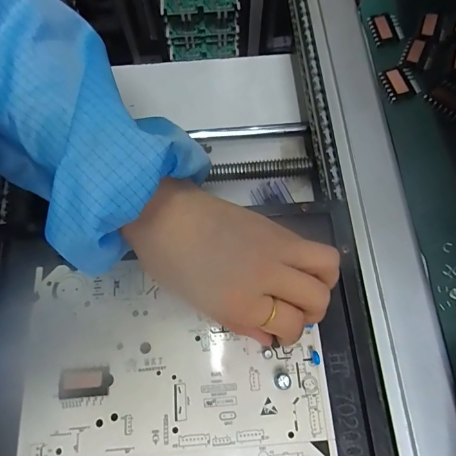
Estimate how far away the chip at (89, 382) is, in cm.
25.3
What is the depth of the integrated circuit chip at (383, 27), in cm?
34.4
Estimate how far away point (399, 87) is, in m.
0.322
